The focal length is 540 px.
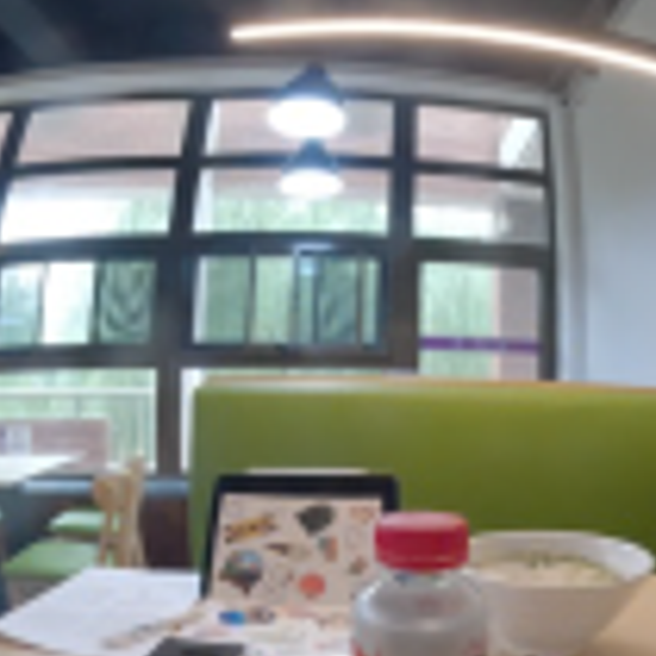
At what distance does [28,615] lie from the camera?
19.22 inches

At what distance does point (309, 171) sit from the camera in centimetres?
234.7

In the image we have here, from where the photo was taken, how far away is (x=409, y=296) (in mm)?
3040

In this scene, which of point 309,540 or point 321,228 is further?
point 321,228

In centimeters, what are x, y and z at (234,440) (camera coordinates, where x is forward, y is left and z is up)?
(120.8, 21.6, -24.4)

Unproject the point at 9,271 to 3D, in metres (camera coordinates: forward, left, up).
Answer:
(2.917, 1.974, 0.468)

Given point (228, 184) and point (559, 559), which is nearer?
point (559, 559)

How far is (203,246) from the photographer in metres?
3.081

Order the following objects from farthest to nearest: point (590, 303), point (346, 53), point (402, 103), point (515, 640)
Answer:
point (402, 103) → point (346, 53) → point (590, 303) → point (515, 640)

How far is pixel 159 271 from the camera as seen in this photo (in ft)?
9.982

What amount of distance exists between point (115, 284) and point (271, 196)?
3.336 ft

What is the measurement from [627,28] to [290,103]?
160.5 cm

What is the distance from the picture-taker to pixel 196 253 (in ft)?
10.089

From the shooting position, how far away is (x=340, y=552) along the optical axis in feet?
2.001

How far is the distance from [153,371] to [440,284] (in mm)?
1682

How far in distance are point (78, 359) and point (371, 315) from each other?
5.634 feet

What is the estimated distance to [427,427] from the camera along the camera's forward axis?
1173 mm

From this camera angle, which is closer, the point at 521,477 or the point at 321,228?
the point at 521,477

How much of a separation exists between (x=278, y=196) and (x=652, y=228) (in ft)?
6.581

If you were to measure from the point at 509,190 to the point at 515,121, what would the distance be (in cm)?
52.4

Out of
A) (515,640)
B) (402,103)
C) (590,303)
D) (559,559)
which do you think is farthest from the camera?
(402,103)

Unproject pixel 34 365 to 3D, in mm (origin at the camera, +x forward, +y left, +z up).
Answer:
(2919, 1770, -111)

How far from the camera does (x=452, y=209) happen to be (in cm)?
310.1
